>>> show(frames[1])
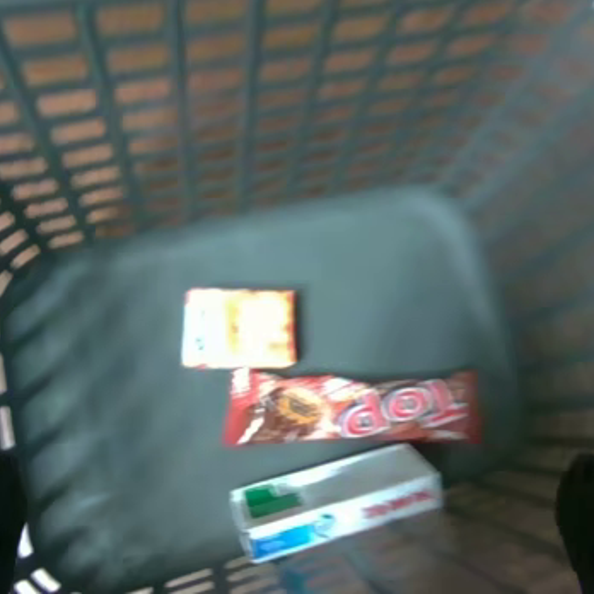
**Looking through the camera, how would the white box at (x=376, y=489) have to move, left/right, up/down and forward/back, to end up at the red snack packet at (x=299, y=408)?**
Left: 4.7 cm, then up: 4.2 cm, then forward: 3.8 cm

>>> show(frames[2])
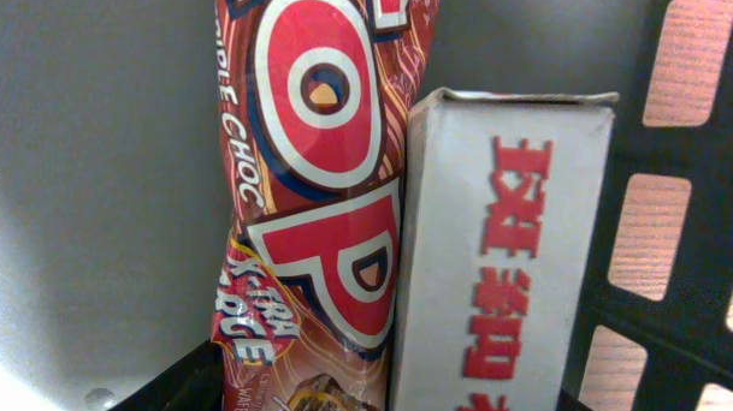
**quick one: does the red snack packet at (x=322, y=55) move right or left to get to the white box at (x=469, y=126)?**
Right

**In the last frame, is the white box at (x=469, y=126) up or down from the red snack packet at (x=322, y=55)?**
Down

